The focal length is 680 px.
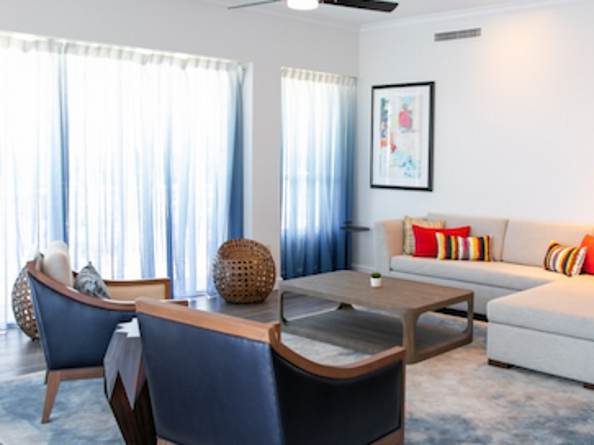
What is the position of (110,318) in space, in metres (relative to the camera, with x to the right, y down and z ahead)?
(-0.93, 0.48, 3.56)

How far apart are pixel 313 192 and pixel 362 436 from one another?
494 cm

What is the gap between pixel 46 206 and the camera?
5604 millimetres

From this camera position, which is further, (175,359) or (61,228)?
(61,228)

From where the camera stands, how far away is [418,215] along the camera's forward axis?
7192mm

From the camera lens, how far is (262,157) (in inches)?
266

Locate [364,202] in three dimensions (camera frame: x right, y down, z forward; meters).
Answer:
(0.76, -0.23, 7.68)

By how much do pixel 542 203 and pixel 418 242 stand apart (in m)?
1.20

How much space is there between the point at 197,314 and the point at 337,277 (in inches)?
123

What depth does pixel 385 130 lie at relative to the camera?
290 inches

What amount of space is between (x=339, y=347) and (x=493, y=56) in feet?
10.8

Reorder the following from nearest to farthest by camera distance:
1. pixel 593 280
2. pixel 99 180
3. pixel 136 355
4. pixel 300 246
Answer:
pixel 136 355, pixel 593 280, pixel 99 180, pixel 300 246

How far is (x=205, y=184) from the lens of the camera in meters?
6.56

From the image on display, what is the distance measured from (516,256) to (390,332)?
1690mm

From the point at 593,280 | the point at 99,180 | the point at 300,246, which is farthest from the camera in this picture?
the point at 300,246

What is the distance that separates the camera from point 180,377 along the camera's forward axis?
251cm

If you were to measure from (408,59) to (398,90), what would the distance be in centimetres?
34

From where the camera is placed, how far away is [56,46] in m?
5.54

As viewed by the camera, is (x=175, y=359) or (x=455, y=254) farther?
(x=455, y=254)

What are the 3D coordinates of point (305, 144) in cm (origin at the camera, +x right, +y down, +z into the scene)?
(9, -83, 728)

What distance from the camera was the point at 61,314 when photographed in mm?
3521

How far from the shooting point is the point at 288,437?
2.27 m

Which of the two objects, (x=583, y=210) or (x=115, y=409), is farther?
(x=583, y=210)
